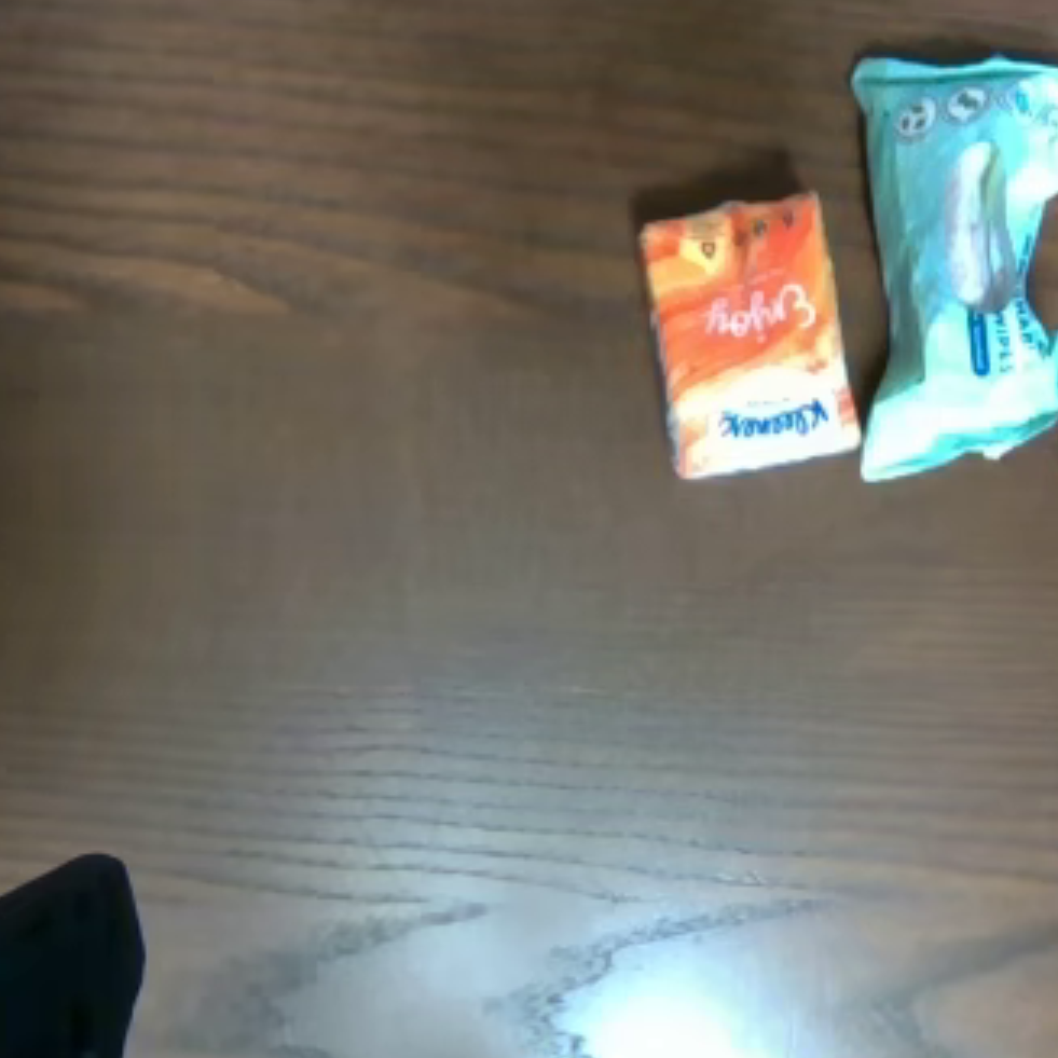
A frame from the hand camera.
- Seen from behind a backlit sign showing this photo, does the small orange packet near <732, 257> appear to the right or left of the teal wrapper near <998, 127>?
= right
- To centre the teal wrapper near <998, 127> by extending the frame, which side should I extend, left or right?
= right
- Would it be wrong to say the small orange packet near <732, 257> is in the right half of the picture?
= no
